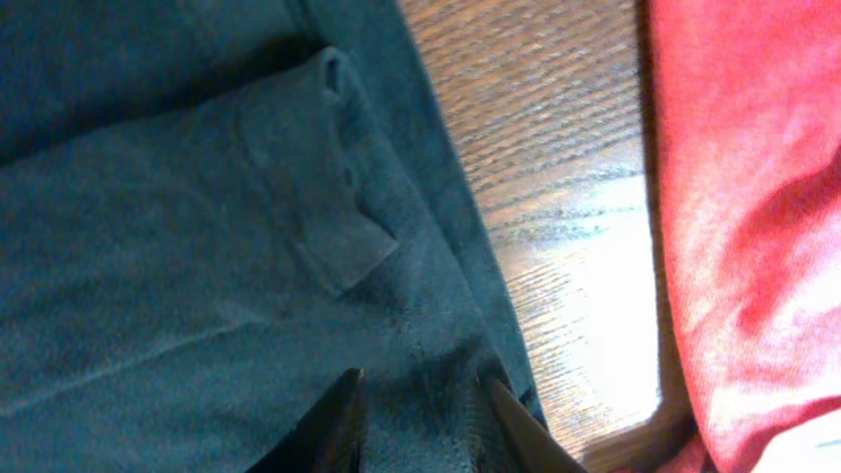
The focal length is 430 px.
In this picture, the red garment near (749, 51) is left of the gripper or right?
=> Right
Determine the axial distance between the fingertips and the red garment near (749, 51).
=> ~1.5 inches
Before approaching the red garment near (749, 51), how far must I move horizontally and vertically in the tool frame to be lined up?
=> Right 3.1 inches / up 2.7 inches
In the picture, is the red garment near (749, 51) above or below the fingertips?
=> Above
